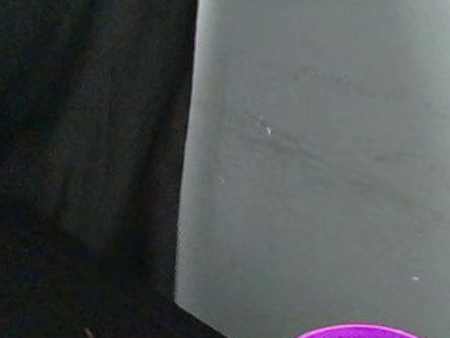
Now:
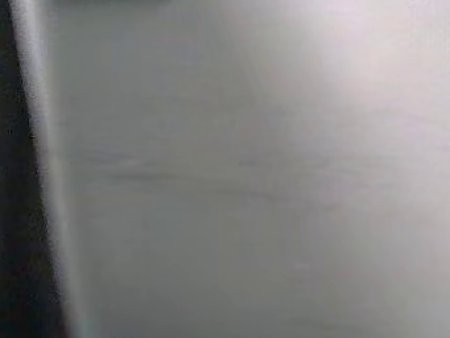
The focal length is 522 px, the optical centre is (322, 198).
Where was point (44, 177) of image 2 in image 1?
[186, 126]
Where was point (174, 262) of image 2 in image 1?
[287, 237]
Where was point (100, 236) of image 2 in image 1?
[222, 194]
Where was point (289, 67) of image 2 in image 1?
out of view
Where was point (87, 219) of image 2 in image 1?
[214, 175]
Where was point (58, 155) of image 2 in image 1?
[202, 106]
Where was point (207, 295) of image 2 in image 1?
[311, 279]
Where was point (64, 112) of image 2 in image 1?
[217, 67]
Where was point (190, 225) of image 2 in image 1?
[312, 205]
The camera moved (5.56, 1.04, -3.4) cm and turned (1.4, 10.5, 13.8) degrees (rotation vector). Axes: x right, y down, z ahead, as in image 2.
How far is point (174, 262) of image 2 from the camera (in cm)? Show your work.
Same point in image 1: (287, 237)
Lens distortion: small
With the camera's turn undone = (287, 237) rotated by (-1.4, -10.5, -13.8) degrees = (202, 270)
Disparity in x = 202 - 174 = 28 px
Pixels from centre = 202 - 322 = -120 px
Depth = (focal length · move right - pixels from centre · move ahead) / disparity = (522 · 5.56 - (-120) · (-3.4)) / 28 = (2902.32 - 408) / 28 = 2494.32 / 28 = 89.1 cm
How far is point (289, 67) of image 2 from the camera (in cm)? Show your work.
Same point in image 1: out of view, so can't triangulate
Estimated depth ≈ 74.9 cm
